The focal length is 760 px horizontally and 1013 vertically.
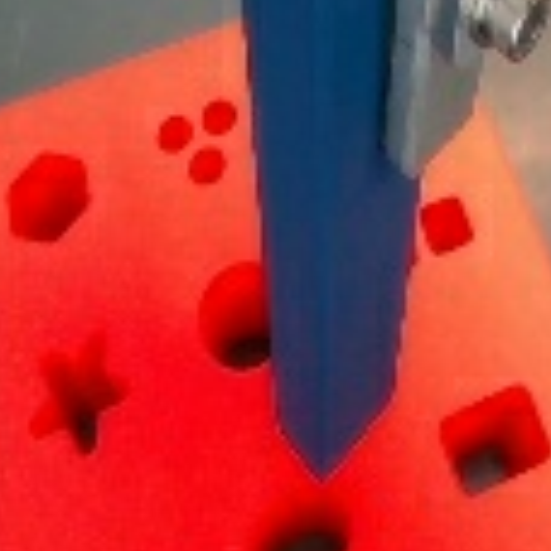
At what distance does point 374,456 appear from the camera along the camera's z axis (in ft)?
0.901

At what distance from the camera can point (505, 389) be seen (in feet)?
0.921

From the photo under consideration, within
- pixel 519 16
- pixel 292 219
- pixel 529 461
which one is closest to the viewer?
pixel 519 16

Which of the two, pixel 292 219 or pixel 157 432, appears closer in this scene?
pixel 292 219

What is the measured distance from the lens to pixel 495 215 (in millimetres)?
308

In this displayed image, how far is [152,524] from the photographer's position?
0.271m

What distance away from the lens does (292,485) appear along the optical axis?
0.274m

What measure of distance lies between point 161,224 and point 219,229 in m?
0.024

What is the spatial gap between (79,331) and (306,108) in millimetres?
189

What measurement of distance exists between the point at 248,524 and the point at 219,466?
0.064 feet

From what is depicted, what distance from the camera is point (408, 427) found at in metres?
0.278

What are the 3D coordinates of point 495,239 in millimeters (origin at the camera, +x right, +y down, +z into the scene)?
(90, -11, 304)

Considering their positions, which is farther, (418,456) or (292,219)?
(418,456)

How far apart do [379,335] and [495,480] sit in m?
0.138

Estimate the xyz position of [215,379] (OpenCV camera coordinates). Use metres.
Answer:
(-0.022, 0.029, 0.289)

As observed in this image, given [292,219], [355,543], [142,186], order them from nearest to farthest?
1. [292,219]
2. [355,543]
3. [142,186]

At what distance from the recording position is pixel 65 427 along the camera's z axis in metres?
0.297

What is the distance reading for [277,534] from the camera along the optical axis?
11.58 inches

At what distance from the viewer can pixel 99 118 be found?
13.31 inches

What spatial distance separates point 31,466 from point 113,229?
7.8 centimetres

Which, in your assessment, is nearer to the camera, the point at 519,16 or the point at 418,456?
the point at 519,16

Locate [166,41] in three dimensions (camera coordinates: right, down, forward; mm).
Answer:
(-60, -97, 419)

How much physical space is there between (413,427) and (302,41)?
6.82 inches
